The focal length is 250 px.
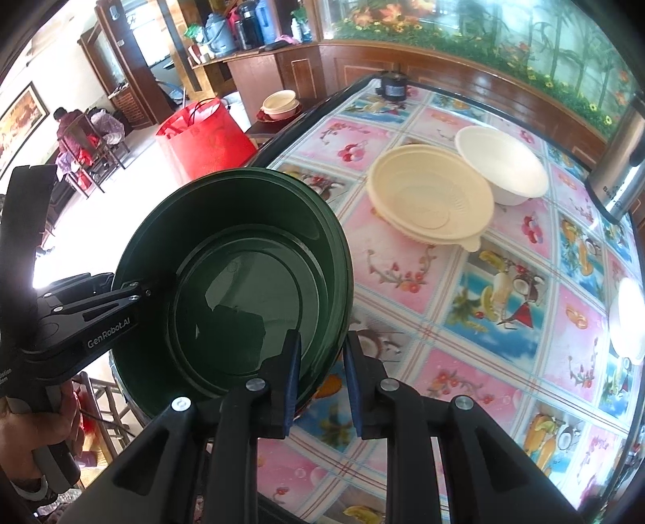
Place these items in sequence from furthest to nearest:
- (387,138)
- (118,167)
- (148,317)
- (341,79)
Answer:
(118,167) → (341,79) → (387,138) → (148,317)

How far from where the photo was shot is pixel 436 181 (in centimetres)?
28.0

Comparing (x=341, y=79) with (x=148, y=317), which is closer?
(x=148, y=317)

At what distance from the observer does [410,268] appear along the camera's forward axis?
24.7 cm

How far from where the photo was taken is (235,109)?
1.42 metres

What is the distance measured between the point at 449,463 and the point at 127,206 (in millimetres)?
2390

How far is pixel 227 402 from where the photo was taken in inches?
2.69

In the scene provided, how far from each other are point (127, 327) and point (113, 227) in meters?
2.16

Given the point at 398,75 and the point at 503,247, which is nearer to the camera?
the point at 503,247

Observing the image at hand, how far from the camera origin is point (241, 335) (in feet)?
0.56

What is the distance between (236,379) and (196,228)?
0.404 feet

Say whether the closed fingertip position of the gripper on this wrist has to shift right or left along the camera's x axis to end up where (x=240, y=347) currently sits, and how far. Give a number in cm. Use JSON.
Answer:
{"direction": "left", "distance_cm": 5.9}

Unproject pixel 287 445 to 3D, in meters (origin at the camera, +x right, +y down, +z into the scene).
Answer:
(-0.030, 0.154, 0.182)

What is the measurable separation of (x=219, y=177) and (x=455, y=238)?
8.08 inches

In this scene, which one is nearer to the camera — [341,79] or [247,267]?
[247,267]

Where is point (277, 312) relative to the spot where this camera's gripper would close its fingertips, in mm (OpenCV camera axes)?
(-31, -9, 44)

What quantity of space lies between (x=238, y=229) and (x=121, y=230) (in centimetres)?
200.9

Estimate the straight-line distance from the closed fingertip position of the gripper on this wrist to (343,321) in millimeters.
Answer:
22

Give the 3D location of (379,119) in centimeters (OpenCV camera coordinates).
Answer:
(10.8, -27.8, 38.1)

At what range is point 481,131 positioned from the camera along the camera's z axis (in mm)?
270

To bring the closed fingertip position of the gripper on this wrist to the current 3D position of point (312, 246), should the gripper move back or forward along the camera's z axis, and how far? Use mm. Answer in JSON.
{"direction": "forward", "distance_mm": 46}

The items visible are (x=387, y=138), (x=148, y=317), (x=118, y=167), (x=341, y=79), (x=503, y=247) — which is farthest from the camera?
(x=118, y=167)

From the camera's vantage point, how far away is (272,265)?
0.607ft

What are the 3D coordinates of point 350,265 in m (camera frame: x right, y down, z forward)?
(0.015, -0.004, 0.125)

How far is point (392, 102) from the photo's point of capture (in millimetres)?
414

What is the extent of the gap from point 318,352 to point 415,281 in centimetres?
16.5

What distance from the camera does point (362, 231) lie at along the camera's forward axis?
10.85 inches
